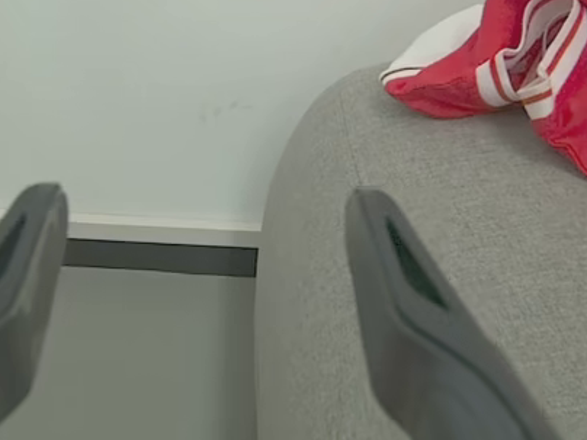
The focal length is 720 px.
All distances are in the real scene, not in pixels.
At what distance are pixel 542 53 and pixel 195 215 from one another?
444 millimetres

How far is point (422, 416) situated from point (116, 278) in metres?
0.732

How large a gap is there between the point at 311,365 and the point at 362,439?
0.061 m

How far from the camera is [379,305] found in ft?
0.294

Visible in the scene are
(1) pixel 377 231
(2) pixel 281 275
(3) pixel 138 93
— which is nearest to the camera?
(1) pixel 377 231

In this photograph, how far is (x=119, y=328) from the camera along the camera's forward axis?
72.5 cm

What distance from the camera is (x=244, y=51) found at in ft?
2.109

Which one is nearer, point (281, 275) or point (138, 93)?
point (281, 275)

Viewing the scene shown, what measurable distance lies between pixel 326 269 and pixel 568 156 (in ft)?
0.435

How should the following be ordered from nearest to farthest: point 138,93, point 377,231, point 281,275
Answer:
point 377,231
point 281,275
point 138,93

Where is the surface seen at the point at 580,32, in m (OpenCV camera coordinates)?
(0.149, -0.099, 0.380)

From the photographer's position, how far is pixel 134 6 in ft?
1.998

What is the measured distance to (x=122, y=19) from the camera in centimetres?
61.6

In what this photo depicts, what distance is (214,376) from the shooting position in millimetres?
693

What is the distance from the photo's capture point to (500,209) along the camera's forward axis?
347 millimetres

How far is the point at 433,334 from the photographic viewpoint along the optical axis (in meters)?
0.082

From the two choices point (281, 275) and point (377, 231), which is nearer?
point (377, 231)

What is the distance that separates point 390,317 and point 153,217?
68.6 cm

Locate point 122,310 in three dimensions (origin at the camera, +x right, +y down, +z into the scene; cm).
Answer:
(-18.5, 9.6, 74.5)

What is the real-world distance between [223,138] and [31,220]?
61.4 centimetres

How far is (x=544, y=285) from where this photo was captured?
307mm

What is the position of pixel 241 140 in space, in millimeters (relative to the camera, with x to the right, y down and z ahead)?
(-55, -81, 701)
